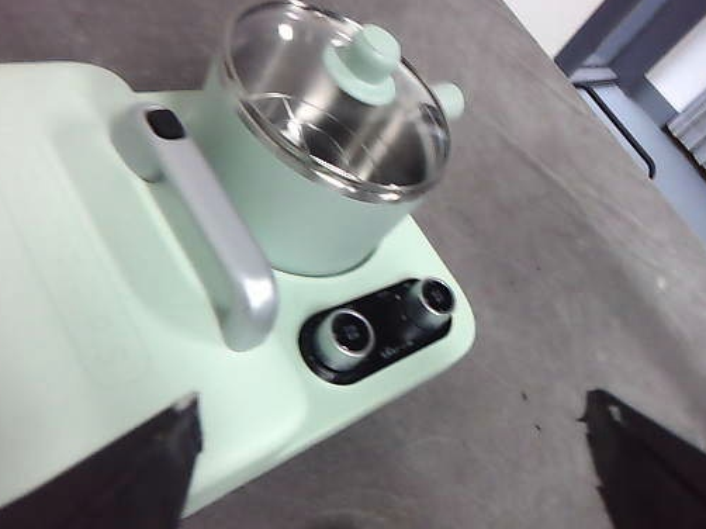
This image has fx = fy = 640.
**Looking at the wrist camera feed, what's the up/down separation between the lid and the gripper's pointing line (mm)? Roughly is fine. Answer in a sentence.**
Relative to where the jaws point in the wrist view, the lid is 33 millimeters up.

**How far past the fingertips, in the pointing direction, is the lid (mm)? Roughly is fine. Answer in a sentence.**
To be level with the lid, the gripper must still advance 285 millimeters.

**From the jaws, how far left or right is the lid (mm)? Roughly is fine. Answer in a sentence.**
The side offset from the fingertips to the lid works out to 42 millimeters to the left.

